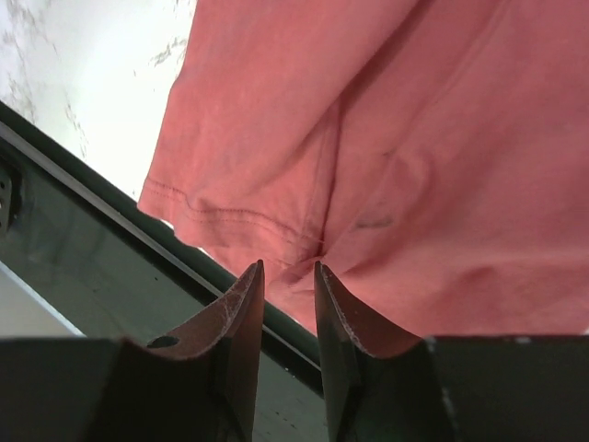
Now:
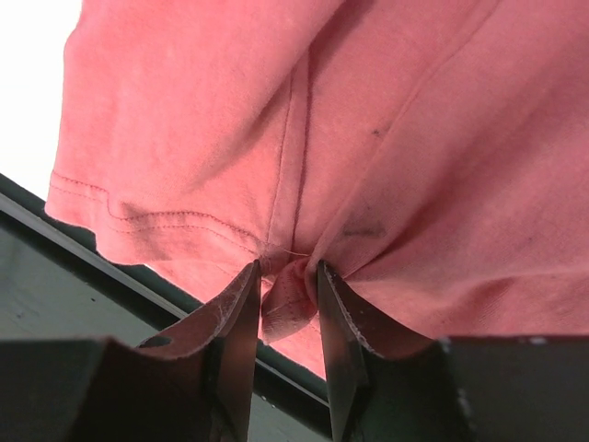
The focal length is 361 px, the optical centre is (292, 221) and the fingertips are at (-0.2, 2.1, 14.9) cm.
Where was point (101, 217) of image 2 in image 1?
[178, 212]
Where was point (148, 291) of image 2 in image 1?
[197, 275]
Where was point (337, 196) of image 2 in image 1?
[356, 200]
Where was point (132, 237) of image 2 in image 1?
[203, 226]
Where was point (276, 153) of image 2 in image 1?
[313, 167]
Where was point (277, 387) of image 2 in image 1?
[297, 361]
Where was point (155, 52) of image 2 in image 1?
[232, 94]
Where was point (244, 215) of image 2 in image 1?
[287, 213]
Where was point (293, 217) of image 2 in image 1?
[323, 215]
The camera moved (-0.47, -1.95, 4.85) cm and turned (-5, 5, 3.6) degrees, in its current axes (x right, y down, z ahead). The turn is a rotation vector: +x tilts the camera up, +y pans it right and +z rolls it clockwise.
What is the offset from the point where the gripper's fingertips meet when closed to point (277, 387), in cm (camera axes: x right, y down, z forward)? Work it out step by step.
Match in image 1: (297, 361)
Lens distortion: small
With the camera's turn undone = (297, 361) rotated by (5, -5, -3.6) degrees = (273, 326)
Disparity in y = 326 - 387 = -61 px
Pixels from centre = 326 - 221 = 105 px
Depth = (focal length * move down - pixels from centre * move ahead) / disparity = (361 * (-1.95) - 105 * 4.85) / (-61) = (-703.95 - 509.25) / (-61) = -1213.2 / (-61) = 19.9 cm
Right of the camera = (x - centre x) * depth / focal length = (277 - 292) * 19.9 / 361 = -0.8 cm
Down from the camera = (y - centre y) * depth / focal length = (387 - 221) * 19.9 / 361 = 9.2 cm
Offset = (right, down, depth) - fingertips = (-0.8, 9.2, 19.9) - (-0.2, 2.1, 14.9) = (-0.6, 7.1, 5.0) cm
Is that point where the fingertips would close? no
